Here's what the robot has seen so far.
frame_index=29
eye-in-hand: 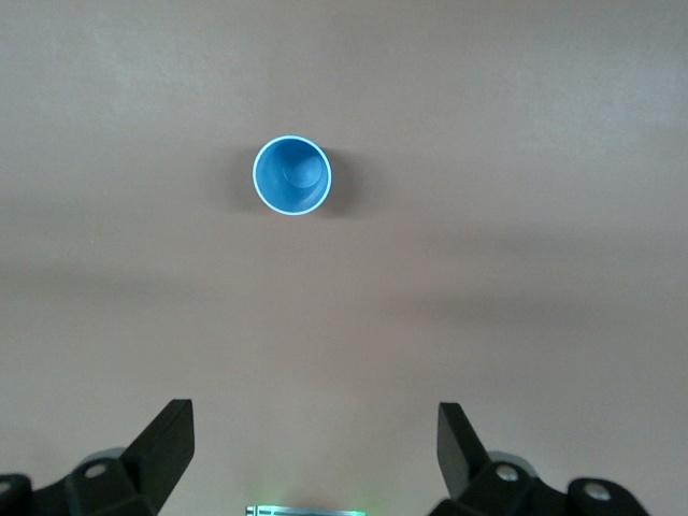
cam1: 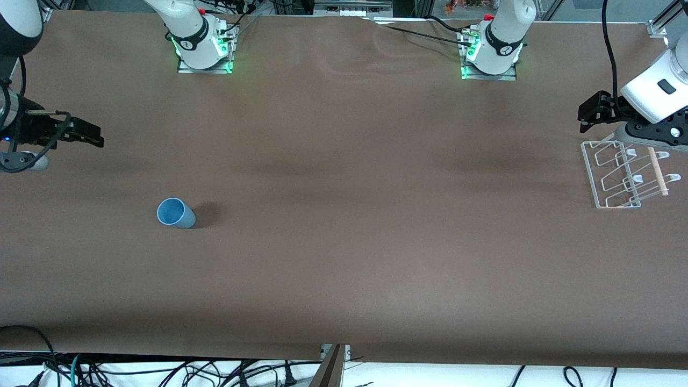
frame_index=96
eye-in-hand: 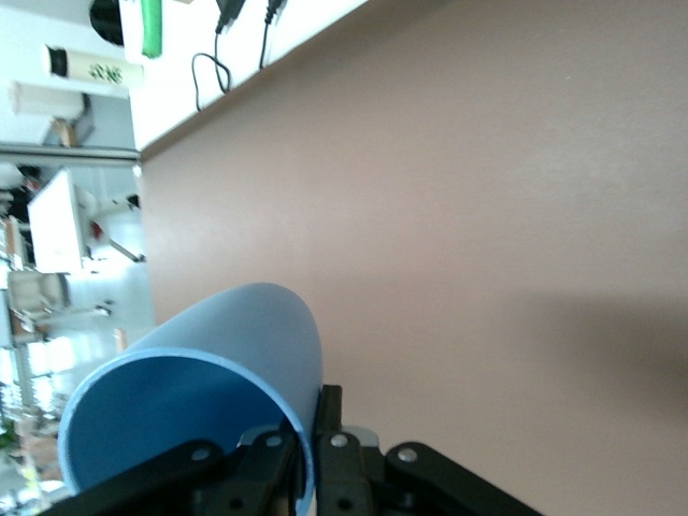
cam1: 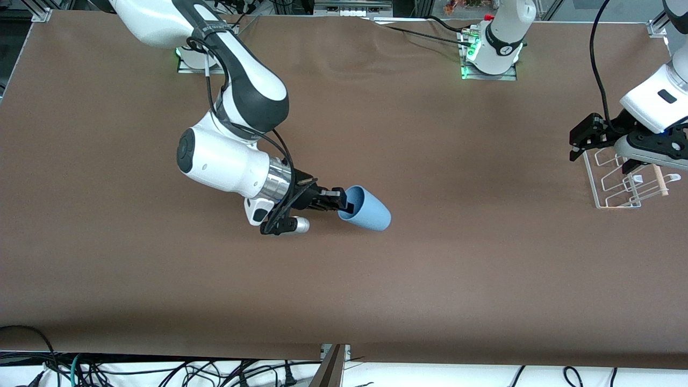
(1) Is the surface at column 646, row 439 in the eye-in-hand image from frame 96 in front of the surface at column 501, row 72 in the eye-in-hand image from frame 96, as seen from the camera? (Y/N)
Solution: Y
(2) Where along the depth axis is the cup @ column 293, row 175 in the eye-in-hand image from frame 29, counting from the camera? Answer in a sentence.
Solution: It's roughly 51.4 cm from the lens.
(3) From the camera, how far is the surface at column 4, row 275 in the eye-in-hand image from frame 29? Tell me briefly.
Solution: Depth: 54.9 cm.
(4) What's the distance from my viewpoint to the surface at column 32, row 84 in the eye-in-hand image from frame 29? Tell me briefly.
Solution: 48.2 cm from the camera.
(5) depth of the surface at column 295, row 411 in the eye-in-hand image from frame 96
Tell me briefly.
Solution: Maybe 12.1 cm.
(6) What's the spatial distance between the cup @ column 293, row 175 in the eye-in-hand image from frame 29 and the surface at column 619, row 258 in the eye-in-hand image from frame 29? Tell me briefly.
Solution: Just about 44.0 cm.
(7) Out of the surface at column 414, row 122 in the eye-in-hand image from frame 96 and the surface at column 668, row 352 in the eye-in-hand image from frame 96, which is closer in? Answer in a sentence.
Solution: Pretty sure it's the surface at column 668, row 352 in the eye-in-hand image from frame 96.
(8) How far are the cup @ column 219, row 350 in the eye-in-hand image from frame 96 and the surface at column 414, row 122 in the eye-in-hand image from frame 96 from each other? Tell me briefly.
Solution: About 42.0 cm apart.
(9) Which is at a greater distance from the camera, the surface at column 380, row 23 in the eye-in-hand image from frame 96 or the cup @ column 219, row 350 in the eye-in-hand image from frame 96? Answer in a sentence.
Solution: The surface at column 380, row 23 in the eye-in-hand image from frame 96 is the farther one.
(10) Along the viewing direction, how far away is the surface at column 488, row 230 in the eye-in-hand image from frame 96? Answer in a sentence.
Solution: Its depth is about 42.4 cm.
